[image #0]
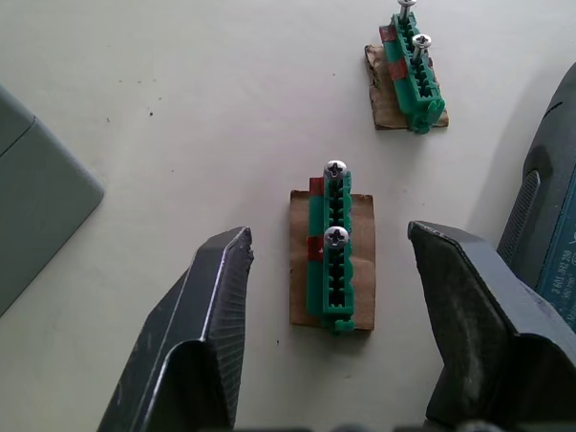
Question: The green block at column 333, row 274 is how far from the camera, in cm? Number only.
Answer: 10.6

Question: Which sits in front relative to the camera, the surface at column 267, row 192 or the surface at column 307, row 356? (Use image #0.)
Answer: surface at column 307, row 356

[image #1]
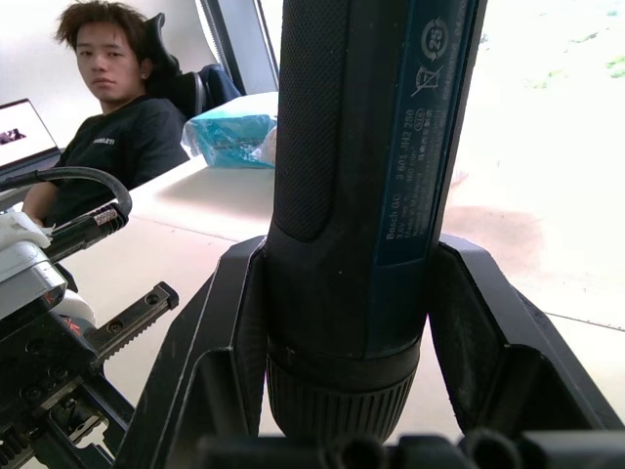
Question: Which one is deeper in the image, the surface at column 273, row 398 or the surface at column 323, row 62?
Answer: surface at column 273, row 398

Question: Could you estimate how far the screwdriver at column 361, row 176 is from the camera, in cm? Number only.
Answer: 6.3

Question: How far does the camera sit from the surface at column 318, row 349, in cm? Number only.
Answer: 7.8

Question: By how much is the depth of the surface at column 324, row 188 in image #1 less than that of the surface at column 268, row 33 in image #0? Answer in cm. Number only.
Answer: 9.0

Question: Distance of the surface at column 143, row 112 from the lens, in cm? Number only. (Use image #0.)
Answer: 14.1

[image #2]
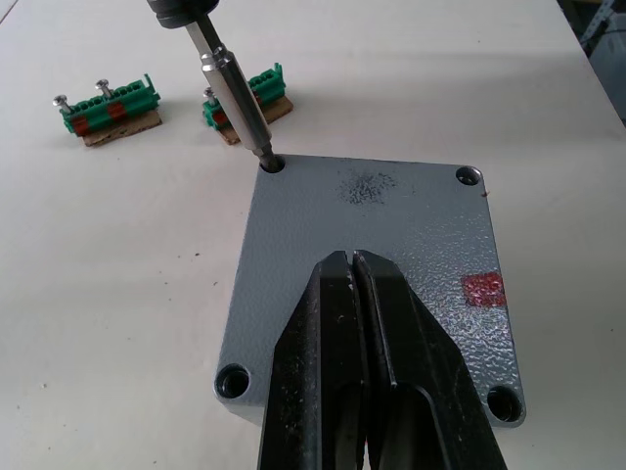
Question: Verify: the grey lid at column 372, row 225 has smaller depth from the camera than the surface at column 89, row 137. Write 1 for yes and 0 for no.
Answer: 1

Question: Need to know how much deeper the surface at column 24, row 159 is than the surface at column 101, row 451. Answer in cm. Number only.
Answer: 7.0

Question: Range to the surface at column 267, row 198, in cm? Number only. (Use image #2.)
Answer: 11.7

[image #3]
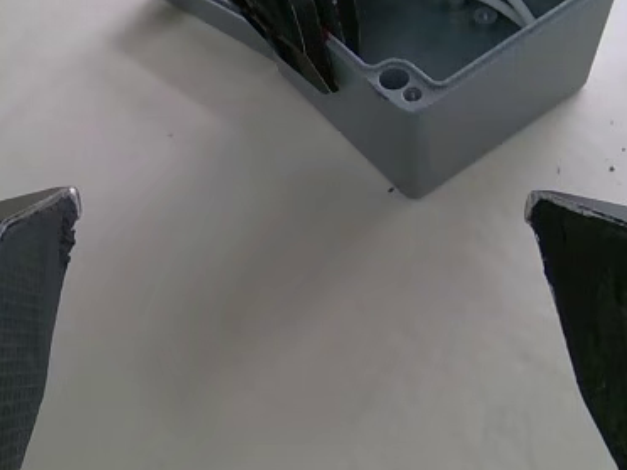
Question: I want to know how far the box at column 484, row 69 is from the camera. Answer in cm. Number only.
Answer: 17.2

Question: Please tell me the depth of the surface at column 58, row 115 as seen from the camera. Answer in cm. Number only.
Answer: 23.8

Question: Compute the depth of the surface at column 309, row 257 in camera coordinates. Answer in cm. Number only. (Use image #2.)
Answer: 10.3

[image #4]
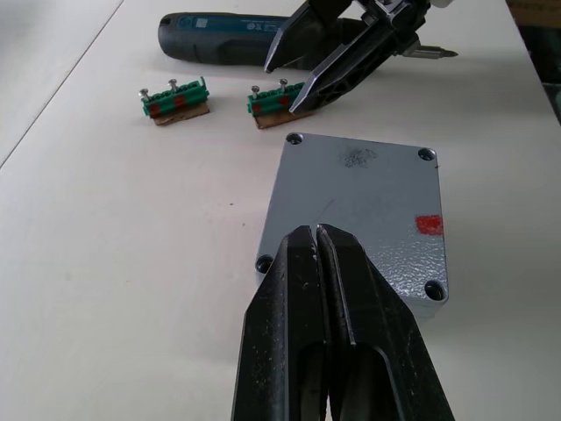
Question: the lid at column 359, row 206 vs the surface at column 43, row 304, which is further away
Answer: surface at column 43, row 304

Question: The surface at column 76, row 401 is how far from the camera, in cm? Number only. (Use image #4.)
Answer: 15.6

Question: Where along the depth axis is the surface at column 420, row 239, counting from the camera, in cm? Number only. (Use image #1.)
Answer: 7.1

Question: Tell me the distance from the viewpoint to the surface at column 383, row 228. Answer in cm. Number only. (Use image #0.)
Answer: 12.2

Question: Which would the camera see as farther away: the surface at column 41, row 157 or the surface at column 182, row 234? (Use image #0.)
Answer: surface at column 182, row 234

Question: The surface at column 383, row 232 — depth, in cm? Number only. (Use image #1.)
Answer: 6.7

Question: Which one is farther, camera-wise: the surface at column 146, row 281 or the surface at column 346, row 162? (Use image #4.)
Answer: surface at column 146, row 281

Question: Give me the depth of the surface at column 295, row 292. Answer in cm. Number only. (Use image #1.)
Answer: 7.6

